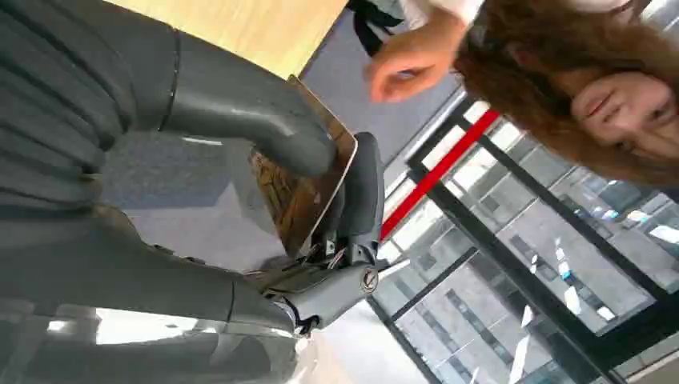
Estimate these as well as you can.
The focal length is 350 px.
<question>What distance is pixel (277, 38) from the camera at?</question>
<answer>55 centimetres</answer>
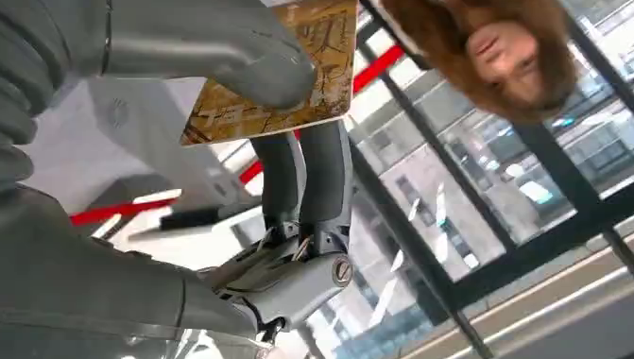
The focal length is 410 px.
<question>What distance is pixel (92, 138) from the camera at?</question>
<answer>214 centimetres</answer>
